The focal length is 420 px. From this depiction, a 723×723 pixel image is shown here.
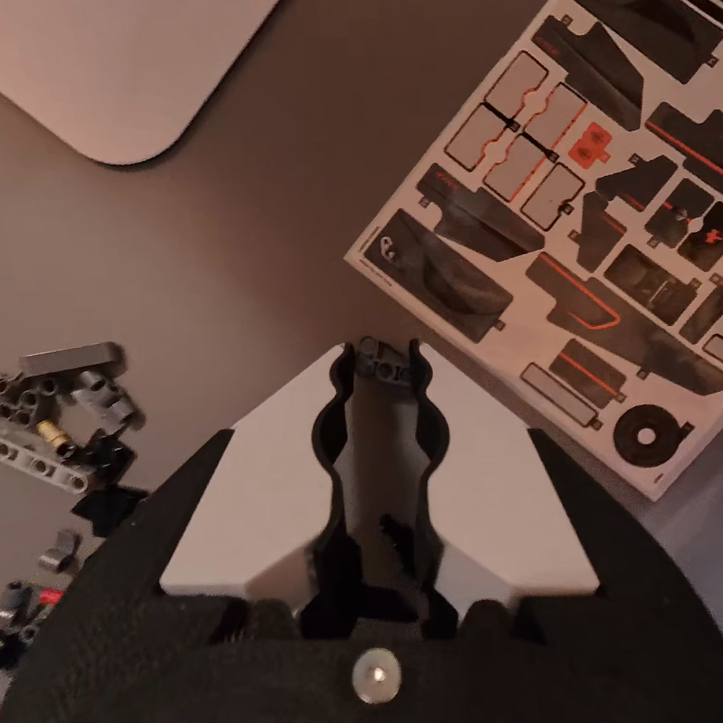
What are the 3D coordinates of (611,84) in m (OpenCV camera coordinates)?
(0.095, -0.104, 0.161)

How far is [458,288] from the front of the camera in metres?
0.162

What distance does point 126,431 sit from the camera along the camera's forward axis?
0.171 metres

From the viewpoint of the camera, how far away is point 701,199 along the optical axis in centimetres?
15.5

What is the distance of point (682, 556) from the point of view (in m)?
0.148

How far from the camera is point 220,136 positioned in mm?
174

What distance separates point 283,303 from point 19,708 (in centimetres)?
13.5

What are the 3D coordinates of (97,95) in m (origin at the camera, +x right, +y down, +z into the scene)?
(-0.102, -0.102, 0.176)

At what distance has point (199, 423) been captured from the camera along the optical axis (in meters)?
0.168

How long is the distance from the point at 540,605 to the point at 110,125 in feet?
0.695

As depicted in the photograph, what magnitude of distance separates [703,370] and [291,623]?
0.171m

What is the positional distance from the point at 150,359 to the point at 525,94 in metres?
0.178

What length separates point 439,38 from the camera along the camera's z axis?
0.551 ft

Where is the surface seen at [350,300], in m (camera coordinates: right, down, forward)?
(-0.004, -0.023, 0.166)

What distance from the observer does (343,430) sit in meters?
0.108

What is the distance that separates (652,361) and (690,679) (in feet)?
0.433

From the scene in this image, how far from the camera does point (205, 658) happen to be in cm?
5.0
